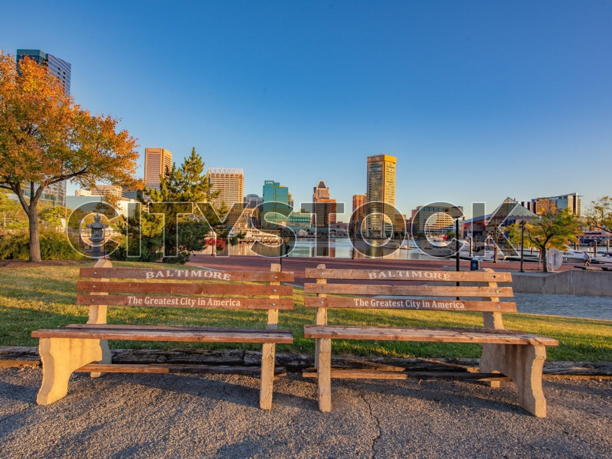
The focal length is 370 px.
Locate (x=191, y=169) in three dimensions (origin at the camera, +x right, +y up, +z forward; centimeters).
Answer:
(-724, 380, 2300)

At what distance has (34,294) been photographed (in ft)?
22.3

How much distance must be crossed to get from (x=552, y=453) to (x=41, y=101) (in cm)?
1499

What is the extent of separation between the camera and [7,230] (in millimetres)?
20108

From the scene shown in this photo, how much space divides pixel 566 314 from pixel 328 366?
30.8 feet

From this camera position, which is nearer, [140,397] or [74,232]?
[140,397]

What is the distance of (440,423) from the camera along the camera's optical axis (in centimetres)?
275

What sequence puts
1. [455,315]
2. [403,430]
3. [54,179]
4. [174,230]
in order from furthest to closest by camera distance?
[174,230] → [54,179] → [455,315] → [403,430]

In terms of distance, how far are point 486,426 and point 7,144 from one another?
13.9 metres

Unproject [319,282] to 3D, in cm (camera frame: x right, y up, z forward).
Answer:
(13, -51, 357)

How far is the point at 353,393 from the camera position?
3225mm

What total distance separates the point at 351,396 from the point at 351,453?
2.85 feet

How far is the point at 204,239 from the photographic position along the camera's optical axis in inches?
871

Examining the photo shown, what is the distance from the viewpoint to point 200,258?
2923 centimetres

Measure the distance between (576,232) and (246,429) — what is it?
86.1 feet

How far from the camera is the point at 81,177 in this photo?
13.6 metres

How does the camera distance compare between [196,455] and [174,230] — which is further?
[174,230]

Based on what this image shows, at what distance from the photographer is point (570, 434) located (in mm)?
2661

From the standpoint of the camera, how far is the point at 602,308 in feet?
36.2

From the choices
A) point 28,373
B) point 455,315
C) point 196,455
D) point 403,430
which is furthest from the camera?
point 455,315

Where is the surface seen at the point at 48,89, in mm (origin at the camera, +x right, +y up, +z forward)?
(-8949, 4866, 12505)

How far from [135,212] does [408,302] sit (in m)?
20.5

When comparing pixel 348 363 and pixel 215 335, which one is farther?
pixel 348 363
